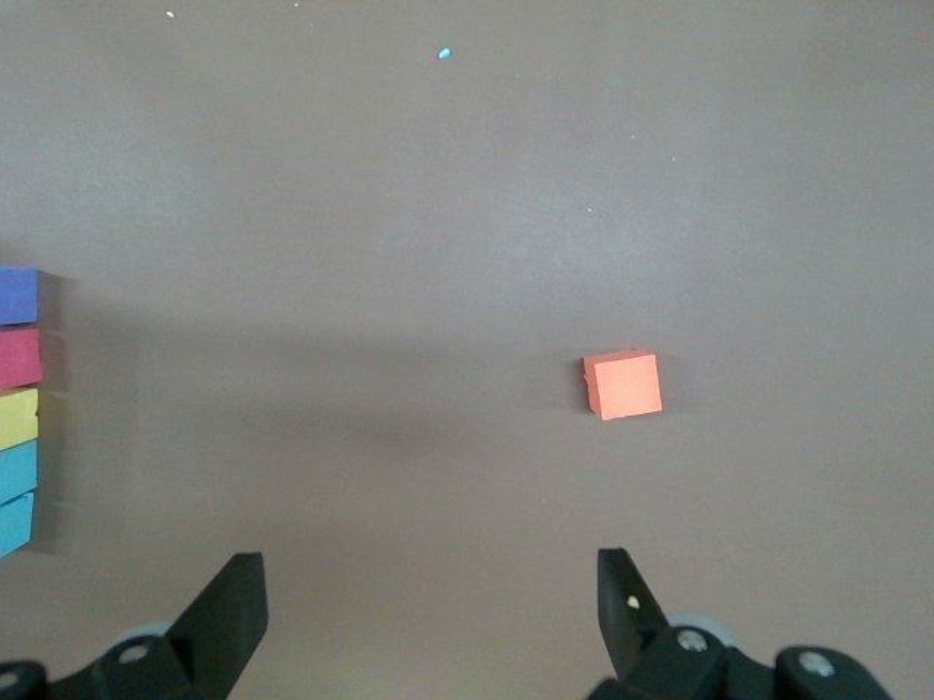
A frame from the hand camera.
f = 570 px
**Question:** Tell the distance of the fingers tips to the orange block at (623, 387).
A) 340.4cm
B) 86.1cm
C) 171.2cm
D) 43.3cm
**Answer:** D

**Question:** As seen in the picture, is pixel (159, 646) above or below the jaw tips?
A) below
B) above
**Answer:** A

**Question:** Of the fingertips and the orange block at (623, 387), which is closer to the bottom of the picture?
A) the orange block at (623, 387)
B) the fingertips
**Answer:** B

